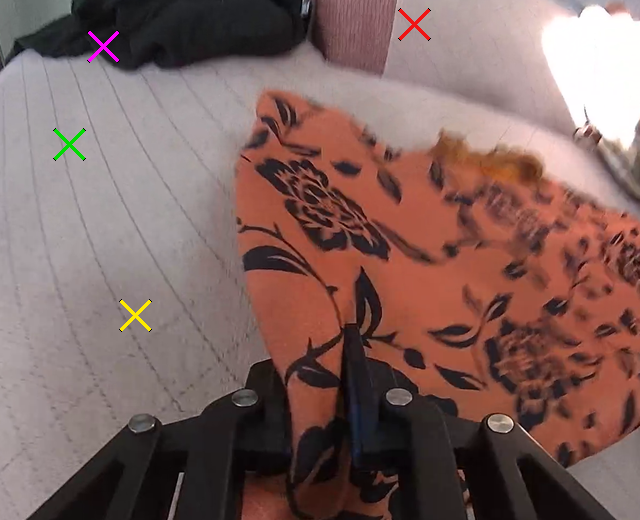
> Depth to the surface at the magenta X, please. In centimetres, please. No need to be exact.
28 centimetres
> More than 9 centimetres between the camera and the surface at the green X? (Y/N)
Y
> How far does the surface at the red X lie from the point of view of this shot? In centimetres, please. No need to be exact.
35 centimetres
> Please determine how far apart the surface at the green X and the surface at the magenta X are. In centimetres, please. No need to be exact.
17 centimetres
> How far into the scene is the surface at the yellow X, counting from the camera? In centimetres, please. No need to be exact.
17 centimetres
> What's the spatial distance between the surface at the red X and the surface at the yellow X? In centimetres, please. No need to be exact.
46 centimetres
